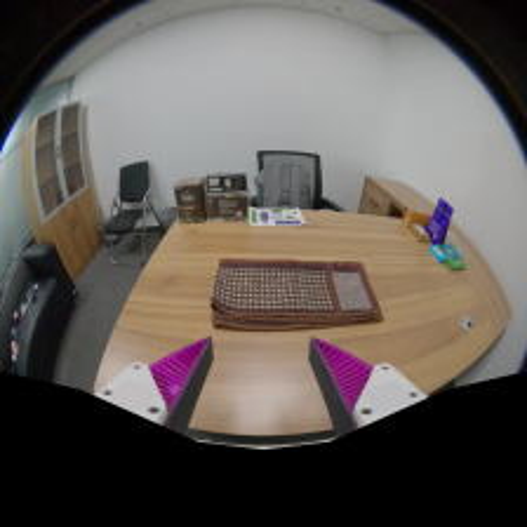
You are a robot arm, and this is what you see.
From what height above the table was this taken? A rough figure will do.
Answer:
Approx. 34 centimeters
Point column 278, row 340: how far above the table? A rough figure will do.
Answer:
Approx. 0 centimeters
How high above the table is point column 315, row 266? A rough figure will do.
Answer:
Approx. 2 centimeters
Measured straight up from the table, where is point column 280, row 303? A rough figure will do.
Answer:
Approx. 2 centimeters
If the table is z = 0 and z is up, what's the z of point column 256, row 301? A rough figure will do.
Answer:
Approx. 2 centimeters
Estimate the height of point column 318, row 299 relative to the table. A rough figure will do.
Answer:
Approx. 2 centimeters
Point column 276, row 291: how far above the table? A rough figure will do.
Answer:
Approx. 2 centimeters
